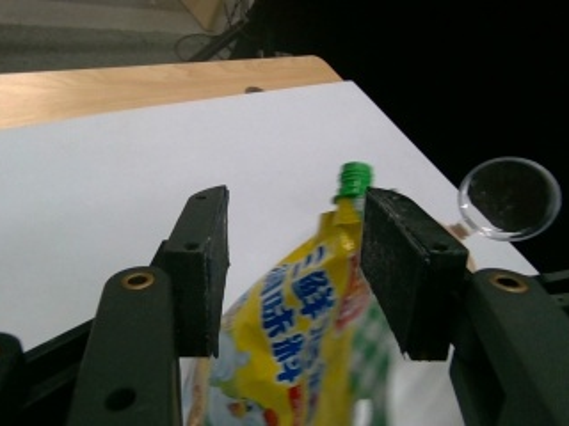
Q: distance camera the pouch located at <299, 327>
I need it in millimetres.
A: 191 millimetres
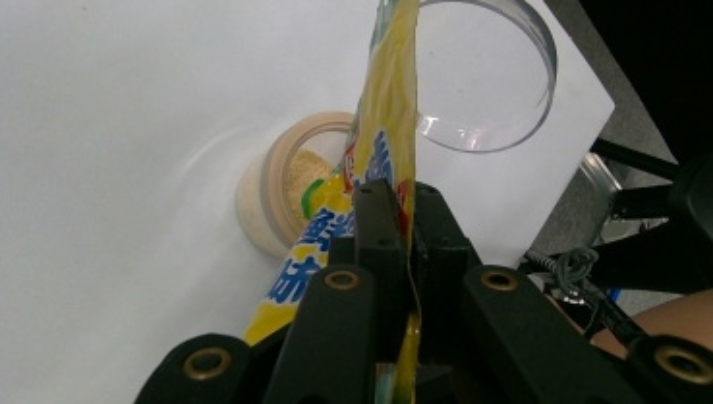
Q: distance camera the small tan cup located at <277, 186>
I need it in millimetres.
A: 203 millimetres
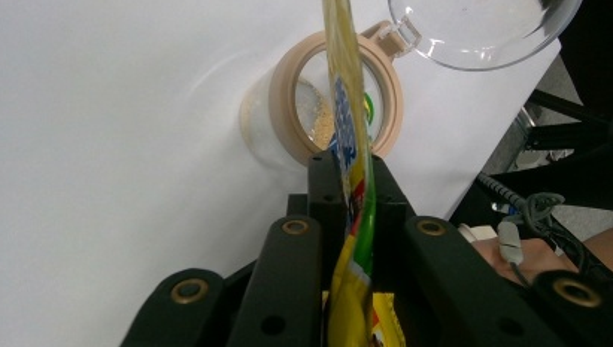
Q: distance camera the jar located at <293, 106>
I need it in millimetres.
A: 166 millimetres
